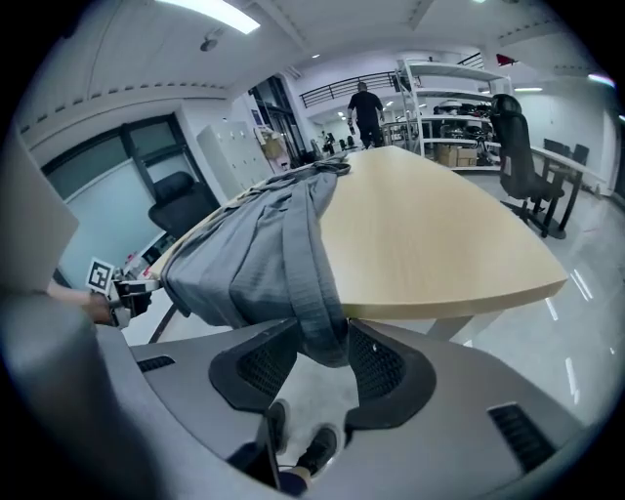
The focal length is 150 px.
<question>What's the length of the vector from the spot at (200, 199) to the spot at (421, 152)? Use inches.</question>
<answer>112.9 inches</answer>
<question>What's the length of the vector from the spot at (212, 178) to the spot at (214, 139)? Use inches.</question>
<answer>26.7 inches</answer>
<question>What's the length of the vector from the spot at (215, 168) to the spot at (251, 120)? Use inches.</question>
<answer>77.9 inches</answer>
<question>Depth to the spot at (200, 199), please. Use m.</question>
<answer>0.949 metres</answer>
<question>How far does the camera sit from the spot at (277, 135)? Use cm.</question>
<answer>311.3 centimetres</answer>
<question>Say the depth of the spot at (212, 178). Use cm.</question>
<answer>204.0 centimetres</answer>
